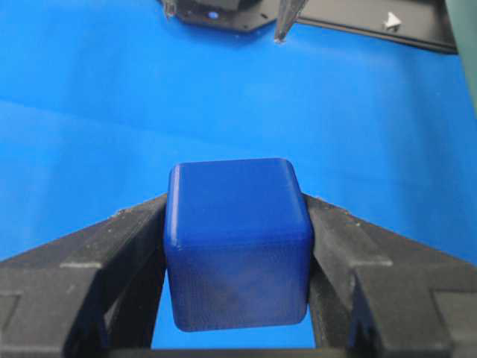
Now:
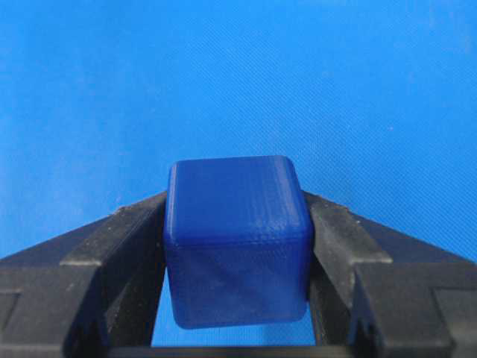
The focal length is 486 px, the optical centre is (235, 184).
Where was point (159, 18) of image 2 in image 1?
[135, 181]
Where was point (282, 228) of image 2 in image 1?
moved
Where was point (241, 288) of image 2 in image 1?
moved
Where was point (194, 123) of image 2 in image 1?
hidden
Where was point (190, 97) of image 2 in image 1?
hidden
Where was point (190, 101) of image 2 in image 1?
hidden
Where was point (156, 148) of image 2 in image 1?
hidden
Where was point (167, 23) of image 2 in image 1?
[139, 184]
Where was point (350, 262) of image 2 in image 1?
on the gripper
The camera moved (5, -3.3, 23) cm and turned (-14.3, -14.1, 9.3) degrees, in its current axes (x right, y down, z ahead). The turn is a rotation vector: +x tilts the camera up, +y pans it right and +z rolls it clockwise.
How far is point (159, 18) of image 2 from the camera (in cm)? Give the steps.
Same point in image 1: (135, 181)
Lens distortion: small
With the camera's turn undone = (135, 181) rotated by (14.3, 14.1, -9.3) degrees = (246, 65)
Shift in x = 246 - 159 = 87 px
Pixels from centre = 246 - 235 = 11 px
Depth = (focal length * move right - pixels from centre * move ahead) / shift = (486 * 5 - 11 * 23) / 87 = (2430 - 253) / 87 = 2177 / 87 = 25.0 cm
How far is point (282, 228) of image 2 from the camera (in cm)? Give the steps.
Same point in image 1: it moved, so can't triangulate
Depth by eye ≈ 11.1 cm
